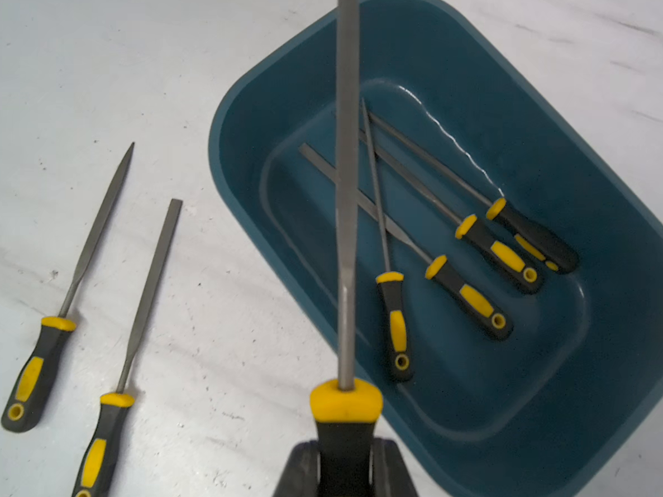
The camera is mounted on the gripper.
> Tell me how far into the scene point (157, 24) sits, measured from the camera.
287 millimeters, roughly.
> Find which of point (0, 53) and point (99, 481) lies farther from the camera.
It's point (0, 53).
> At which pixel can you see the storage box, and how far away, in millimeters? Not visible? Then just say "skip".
(539, 171), 228 millimeters
